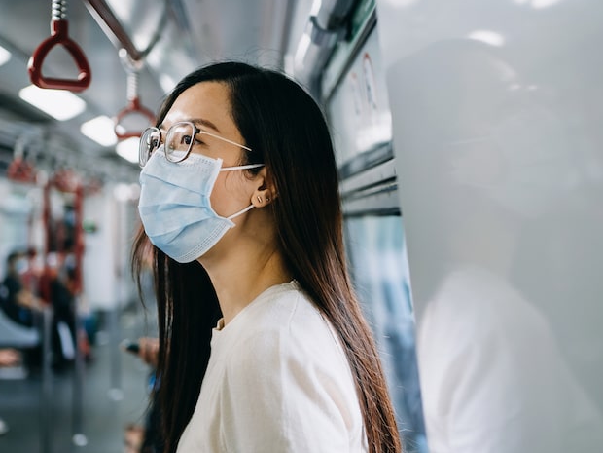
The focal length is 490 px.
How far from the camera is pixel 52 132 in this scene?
409 cm

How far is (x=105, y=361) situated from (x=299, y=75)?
21.2ft

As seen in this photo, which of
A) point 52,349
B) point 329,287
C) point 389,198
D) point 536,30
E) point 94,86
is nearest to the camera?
point 536,30

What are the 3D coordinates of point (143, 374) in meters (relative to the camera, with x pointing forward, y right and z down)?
(6.59, -2.11, 1.97)

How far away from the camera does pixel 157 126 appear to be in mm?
1033

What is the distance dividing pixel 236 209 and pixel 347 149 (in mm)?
1495

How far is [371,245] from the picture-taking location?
2361mm

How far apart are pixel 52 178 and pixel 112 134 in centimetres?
68

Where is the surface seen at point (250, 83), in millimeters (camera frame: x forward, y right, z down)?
(923, -96, -270)

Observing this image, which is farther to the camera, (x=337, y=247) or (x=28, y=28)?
(x=28, y=28)

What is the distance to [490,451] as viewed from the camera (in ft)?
2.72

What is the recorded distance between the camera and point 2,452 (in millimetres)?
4125

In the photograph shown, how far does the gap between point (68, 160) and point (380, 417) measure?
4414 mm

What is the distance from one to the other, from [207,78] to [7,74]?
91.1 inches

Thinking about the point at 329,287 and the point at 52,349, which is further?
the point at 52,349

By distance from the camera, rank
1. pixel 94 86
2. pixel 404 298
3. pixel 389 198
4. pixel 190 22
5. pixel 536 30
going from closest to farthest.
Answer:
pixel 536 30 < pixel 389 198 < pixel 404 298 < pixel 190 22 < pixel 94 86

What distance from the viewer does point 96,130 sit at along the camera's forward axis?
4220mm

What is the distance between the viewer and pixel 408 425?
6.33 feet

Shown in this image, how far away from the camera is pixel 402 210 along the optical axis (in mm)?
1101

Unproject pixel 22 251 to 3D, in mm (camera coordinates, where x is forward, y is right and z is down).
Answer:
(6732, -3805, 343)

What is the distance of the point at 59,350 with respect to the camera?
660cm

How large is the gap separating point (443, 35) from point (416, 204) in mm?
336

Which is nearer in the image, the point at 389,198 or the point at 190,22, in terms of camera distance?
the point at 389,198
